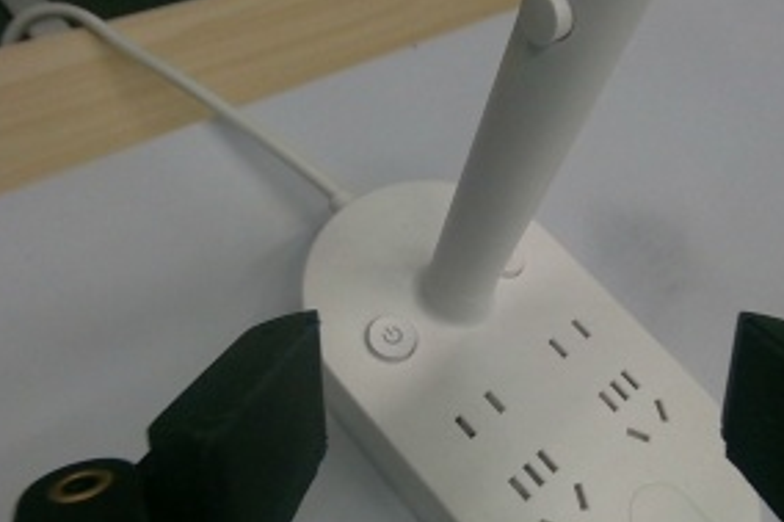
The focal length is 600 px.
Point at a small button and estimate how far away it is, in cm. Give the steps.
Pixel: (393, 335)
Opposite edges: (368, 338), (418, 338)
Span in pixels = 418 - 368 = 50 px
True span ~ 1.5 cm
Distance from the camera = focal length * true span / span in pixels = 600 * 1.5 / 50 = 18.0 cm
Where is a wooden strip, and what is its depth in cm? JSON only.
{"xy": [1, 114], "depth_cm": 25.4}
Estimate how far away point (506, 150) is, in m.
0.135
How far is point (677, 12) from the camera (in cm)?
38.3
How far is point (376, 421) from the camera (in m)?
0.177
